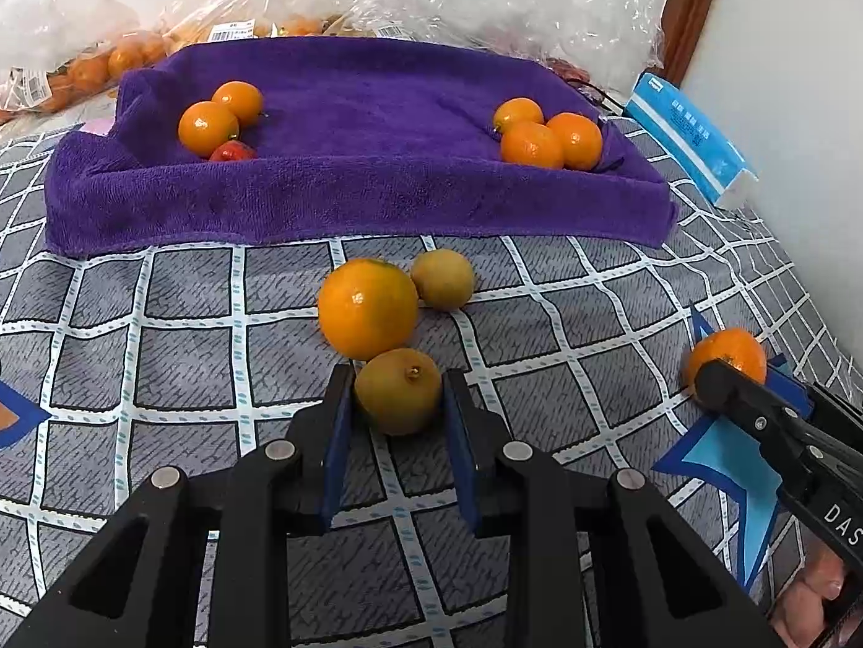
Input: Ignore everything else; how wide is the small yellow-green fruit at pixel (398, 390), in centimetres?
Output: My estimate is 2.5 cm.
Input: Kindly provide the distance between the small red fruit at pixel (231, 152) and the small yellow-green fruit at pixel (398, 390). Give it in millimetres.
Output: Somewhere around 136 mm.
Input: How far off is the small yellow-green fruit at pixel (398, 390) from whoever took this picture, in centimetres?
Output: About 10.2 cm from the camera.
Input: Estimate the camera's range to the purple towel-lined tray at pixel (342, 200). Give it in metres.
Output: It's about 0.155 m away.
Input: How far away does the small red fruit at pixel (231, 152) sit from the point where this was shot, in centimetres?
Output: 16.2 cm or so.
